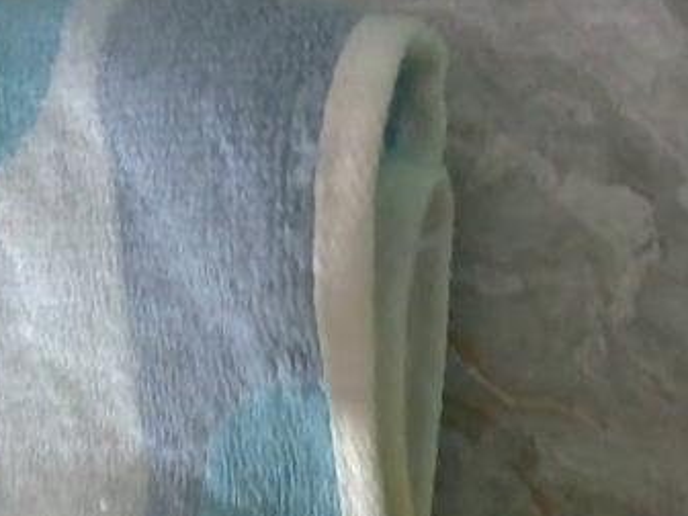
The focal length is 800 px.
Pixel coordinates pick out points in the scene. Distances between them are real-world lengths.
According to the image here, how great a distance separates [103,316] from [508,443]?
56 mm

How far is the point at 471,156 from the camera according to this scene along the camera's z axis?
10.7 cm

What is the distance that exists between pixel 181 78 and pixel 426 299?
1.54 inches

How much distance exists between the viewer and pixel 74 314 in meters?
0.107

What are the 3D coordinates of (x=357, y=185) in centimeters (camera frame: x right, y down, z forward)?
(0.1, -0.8, 8.5)

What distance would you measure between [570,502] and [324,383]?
3.9 centimetres

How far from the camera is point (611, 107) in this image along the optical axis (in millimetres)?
101

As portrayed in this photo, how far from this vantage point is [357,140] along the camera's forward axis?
85mm

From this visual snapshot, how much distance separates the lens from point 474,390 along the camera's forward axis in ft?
0.354

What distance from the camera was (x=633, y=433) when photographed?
0.331 feet

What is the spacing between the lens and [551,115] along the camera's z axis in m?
0.103

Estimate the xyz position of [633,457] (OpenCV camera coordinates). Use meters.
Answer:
(0.036, 0.025, 0.101)

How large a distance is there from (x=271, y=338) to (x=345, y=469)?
1.7cm

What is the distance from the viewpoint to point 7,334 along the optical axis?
0.112m

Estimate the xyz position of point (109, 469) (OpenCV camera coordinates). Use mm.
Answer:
(-32, 29, 108)

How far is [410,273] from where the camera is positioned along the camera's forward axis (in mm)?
91

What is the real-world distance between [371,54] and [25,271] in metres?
0.057
